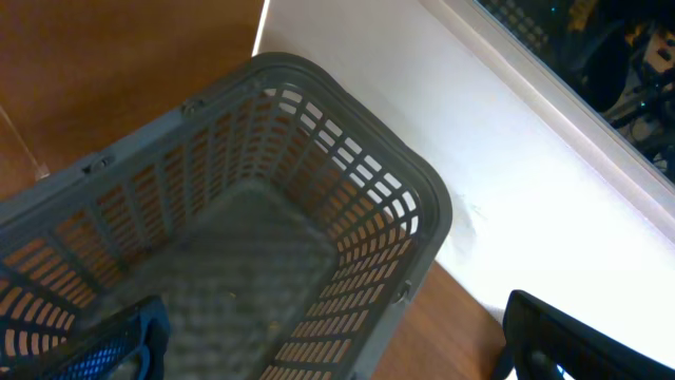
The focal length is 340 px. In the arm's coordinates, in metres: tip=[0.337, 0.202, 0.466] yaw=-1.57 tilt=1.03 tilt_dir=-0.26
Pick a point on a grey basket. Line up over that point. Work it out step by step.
Grey basket: at (272, 137)
Where the gripper would land: (201, 369)
Offset right in the picture: about 0.032 m
Offset up in the picture: about 0.309 m
Picture right, in the arm's axes = (cos(yaw), sin(yaw)) = (cos(-1.57), sin(-1.57)) = (0.001, -1.000)
Picture up, in the arm's axes = (-sin(yaw), cos(yaw)) = (1.000, 0.001)
Move = offset right * picture right + offset up * picture up = 0.032 * (0.001, -1.000) + 0.309 * (1.000, 0.001) = (0.309, -0.032) m
New position = tip + move = (0.337, 0.202) + (0.309, -0.032) = (0.646, 0.170) m
Distance to move = sqrt(0.309^2 + (-0.032)^2) = 0.311 m
Lined up to begin with (within 0.02 m)? 0.311 >= 0.02, so no
